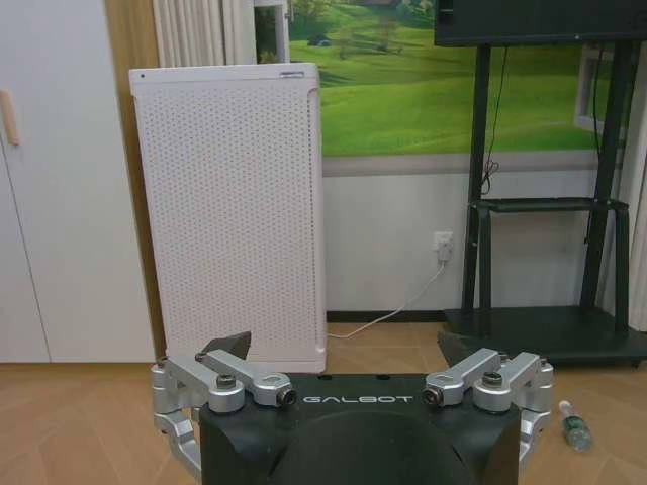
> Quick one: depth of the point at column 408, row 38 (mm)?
Roughly 1586 mm from the viewpoint.
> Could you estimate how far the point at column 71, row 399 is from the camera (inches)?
That's 54.2 in.
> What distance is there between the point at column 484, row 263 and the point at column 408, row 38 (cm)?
Best guess: 93.7 cm.
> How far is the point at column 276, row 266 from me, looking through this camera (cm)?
Close to 130.3 cm.
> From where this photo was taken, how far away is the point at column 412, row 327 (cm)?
Approximately 184.8 cm.
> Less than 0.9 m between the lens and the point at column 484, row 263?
no
